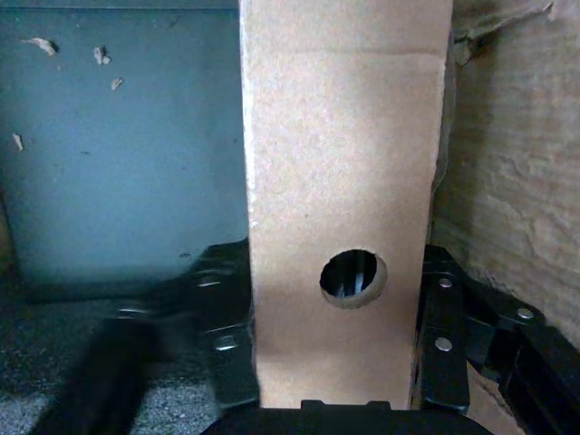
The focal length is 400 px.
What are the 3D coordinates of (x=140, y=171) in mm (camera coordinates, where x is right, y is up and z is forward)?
(-95, 29, 253)

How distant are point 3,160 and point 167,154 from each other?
0.323 ft

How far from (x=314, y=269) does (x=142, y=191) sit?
0.179m

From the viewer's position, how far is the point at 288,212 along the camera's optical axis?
108 millimetres

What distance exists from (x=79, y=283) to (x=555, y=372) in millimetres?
278

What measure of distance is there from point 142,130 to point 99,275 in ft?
0.346

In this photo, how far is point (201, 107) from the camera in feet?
0.798

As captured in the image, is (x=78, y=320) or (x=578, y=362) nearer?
(x=578, y=362)

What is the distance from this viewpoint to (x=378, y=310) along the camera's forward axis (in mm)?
118

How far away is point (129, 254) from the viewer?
27.1 centimetres

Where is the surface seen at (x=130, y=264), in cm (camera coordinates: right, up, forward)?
(-10.9, -3.2, 27.3)

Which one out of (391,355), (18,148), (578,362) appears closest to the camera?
(578,362)

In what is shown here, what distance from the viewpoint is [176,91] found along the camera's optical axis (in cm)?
23.9

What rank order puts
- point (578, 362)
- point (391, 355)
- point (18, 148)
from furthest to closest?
point (18, 148), point (391, 355), point (578, 362)

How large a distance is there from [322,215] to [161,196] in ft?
0.583

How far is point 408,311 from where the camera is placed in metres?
0.118

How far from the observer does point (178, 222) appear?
0.266 metres

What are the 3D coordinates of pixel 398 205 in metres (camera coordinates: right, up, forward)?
(0.030, 0.003, 0.108)

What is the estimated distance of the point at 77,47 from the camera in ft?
0.742

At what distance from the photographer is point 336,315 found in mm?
118

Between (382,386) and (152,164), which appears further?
(152,164)

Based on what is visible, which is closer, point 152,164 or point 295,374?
point 295,374

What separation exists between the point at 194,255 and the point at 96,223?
0.066 m
